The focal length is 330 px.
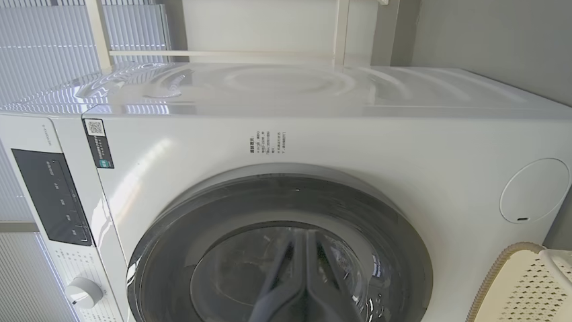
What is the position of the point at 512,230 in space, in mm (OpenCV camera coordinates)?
(345, 106, 483)

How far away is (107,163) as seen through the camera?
1.396 ft

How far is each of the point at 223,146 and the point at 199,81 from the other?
210 millimetres

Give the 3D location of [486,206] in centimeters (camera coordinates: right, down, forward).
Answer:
(28.9, 6.5, 46.2)

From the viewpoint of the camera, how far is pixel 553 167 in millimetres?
439

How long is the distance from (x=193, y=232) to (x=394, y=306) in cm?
32.8

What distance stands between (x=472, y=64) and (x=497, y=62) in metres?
0.080

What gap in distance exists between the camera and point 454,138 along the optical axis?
16.40 inches

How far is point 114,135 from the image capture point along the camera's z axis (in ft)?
1.347

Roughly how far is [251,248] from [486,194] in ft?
1.147

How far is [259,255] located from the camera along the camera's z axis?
50.8 centimetres

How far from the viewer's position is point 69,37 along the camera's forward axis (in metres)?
1.147

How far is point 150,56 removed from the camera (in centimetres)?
116.0

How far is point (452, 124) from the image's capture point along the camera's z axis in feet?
1.341

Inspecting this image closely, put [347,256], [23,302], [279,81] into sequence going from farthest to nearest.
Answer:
[23,302] → [279,81] → [347,256]

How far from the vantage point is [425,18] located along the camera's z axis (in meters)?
0.986

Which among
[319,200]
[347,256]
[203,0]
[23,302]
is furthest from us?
[23,302]

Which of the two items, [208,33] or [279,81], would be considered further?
[208,33]

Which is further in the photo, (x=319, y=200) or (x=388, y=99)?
(x=388, y=99)

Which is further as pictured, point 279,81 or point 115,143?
point 279,81

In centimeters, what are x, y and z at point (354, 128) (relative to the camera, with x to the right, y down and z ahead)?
(8.5, -3.9, 40.8)

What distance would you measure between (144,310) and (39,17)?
1131 millimetres

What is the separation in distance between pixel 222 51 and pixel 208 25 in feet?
0.296
